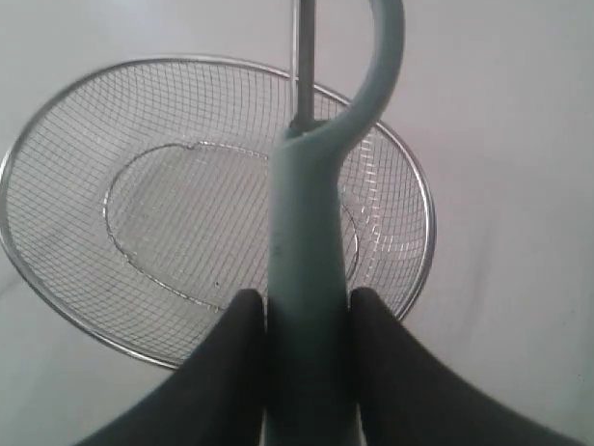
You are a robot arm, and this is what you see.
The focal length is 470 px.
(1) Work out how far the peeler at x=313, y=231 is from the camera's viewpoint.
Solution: 107 millimetres
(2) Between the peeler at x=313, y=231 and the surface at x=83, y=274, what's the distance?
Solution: 316 millimetres
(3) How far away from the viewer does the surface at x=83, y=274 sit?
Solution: 372 millimetres
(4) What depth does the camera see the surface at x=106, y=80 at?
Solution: 391 millimetres
